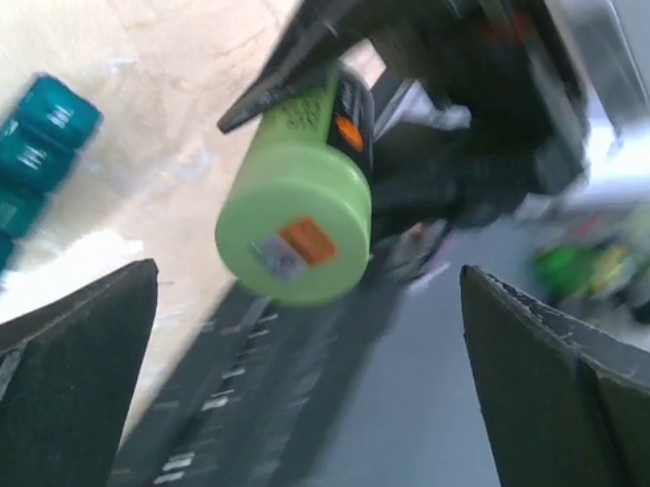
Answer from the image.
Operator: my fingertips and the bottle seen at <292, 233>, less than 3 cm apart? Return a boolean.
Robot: true
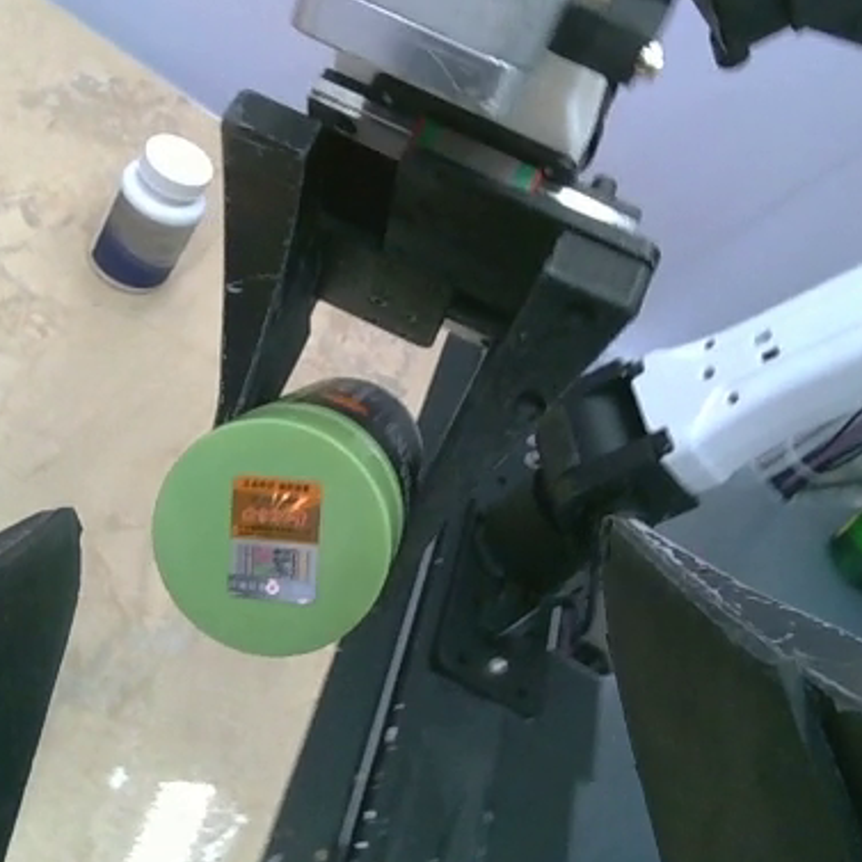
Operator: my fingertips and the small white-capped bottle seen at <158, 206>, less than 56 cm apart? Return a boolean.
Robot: true
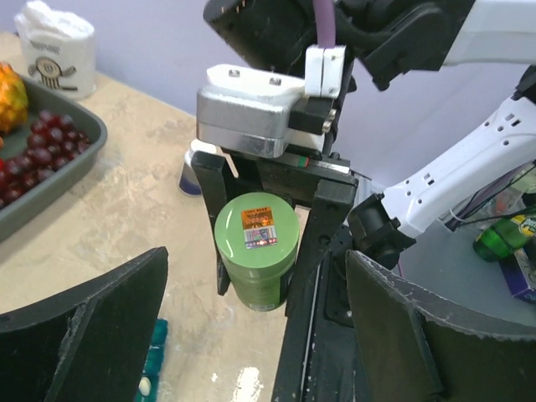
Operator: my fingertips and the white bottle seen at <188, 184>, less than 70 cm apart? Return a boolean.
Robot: true
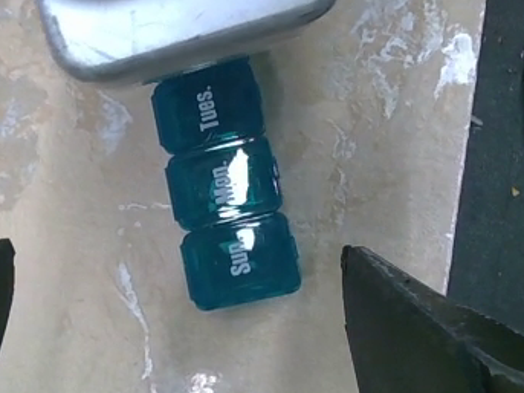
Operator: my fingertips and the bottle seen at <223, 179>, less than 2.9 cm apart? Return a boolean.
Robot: false
